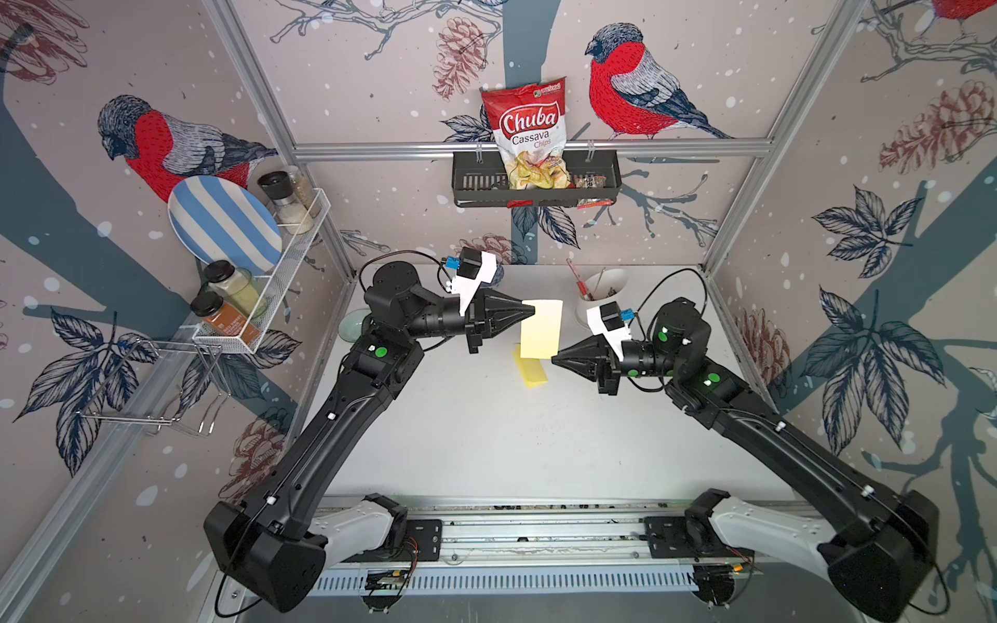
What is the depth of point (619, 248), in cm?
124.9
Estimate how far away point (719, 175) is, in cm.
106.1
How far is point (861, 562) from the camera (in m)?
0.399
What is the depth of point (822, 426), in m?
0.838
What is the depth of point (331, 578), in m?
0.715
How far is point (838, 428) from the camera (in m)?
0.798
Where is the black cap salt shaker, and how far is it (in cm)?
(296, 221), 84.7 cm
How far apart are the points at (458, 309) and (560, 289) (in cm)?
66.1
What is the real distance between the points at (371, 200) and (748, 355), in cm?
117.3
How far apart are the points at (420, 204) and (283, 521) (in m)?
0.878
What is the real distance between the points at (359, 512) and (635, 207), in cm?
102.8
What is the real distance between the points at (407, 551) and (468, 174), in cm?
84.8
